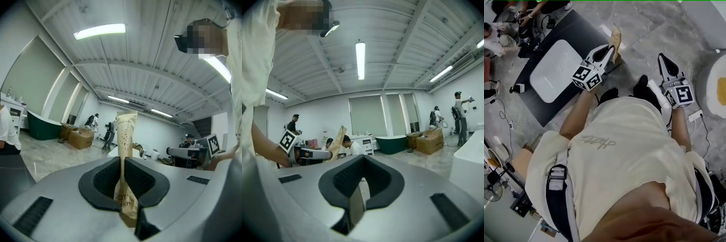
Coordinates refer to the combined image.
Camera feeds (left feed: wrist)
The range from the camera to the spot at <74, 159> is 153.6 centimetres.
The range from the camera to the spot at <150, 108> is 437.0 centimetres.
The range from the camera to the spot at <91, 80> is 348.7 centimetres.
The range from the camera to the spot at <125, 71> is 222.9 centimetres.
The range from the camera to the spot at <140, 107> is 433.6 centimetres.
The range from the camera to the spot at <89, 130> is 278.5 centimetres.
